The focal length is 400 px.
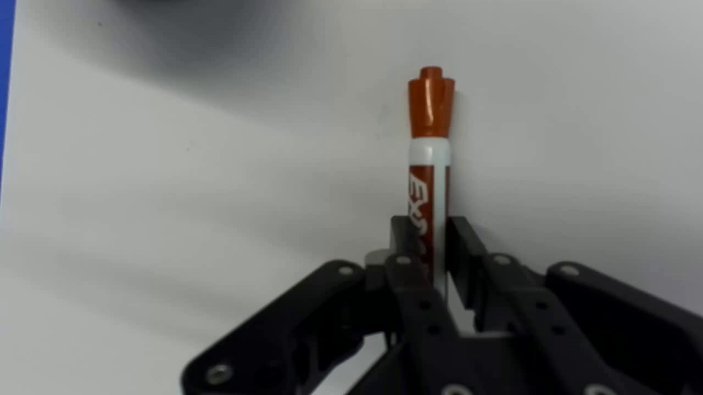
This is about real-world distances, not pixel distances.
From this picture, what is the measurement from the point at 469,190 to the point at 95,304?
198 millimetres

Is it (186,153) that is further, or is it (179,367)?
(179,367)

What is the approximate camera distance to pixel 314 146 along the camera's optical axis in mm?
179

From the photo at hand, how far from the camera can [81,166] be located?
0.614 ft

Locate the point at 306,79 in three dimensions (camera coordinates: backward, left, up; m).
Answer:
(-0.171, 0.020, 0.051)

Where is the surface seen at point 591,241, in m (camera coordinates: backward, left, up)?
(-0.186, -0.110, -0.020)

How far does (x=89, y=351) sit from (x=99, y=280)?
0.152ft

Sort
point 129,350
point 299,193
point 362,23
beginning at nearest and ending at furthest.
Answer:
point 362,23, point 299,193, point 129,350

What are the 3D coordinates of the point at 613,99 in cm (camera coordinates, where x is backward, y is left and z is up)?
(-16.7, -10.8, 4.2)

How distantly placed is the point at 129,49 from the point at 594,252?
0.226m

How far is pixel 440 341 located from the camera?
0.084 m

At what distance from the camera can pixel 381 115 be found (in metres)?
0.174

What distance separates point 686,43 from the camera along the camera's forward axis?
16.0 centimetres

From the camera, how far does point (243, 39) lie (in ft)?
0.548

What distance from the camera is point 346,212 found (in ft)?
0.617

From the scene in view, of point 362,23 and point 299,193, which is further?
point 299,193

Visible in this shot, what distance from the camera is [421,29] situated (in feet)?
0.534

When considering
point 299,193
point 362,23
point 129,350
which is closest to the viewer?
point 362,23

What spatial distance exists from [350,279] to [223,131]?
100mm

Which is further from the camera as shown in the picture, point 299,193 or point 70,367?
point 70,367

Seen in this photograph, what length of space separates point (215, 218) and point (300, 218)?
0.041m

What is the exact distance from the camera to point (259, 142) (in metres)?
0.180

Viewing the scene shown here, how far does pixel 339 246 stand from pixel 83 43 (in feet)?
0.464
